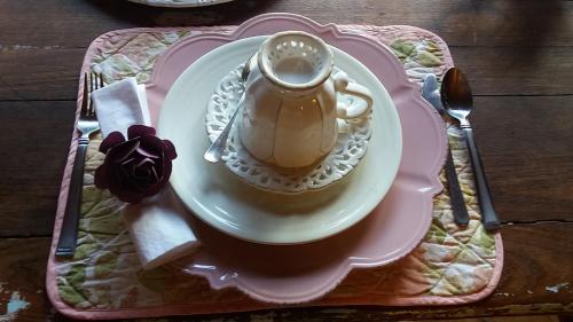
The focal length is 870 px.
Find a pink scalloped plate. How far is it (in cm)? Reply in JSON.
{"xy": [351, 243], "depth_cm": 90.2}
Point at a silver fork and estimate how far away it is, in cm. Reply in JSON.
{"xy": [77, 171], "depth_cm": 95.9}
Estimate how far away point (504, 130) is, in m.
1.06
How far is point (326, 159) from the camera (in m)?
0.92
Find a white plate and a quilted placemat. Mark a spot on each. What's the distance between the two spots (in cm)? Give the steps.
White plate: at (259, 204), depth ≈ 89.9 cm
Quilted placemat: at (185, 293), depth ≈ 89.1 cm
Offset across the image ≈ 11.9 cm
Depth offset = 89.9 - 89.1 = 0.8 cm
Distance = sqrt(offset across the image^2 + depth offset^2) = sqrt(11.9^2 + 0.8^2) = 11.9 cm
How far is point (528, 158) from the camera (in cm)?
103.3
